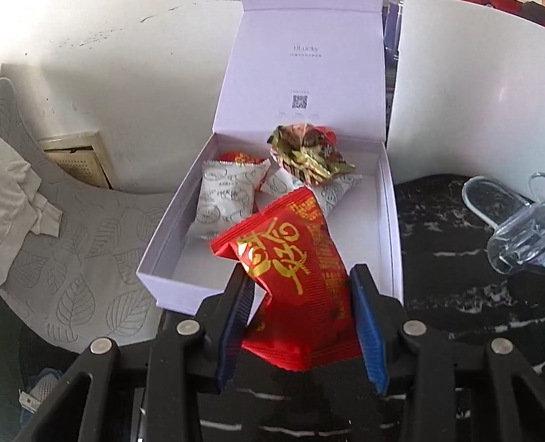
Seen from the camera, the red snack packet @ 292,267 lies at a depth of 10.2 centimeters.
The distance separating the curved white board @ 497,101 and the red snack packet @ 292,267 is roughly 32.2 centimeters.
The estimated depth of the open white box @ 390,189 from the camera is 29.5 centimeters.
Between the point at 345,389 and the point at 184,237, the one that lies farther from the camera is the point at 184,237.
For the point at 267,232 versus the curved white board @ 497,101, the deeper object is the curved white board @ 497,101.
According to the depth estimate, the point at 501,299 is 24.8 centimeters from the camera.
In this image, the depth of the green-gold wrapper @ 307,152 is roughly 27.7 centimeters.
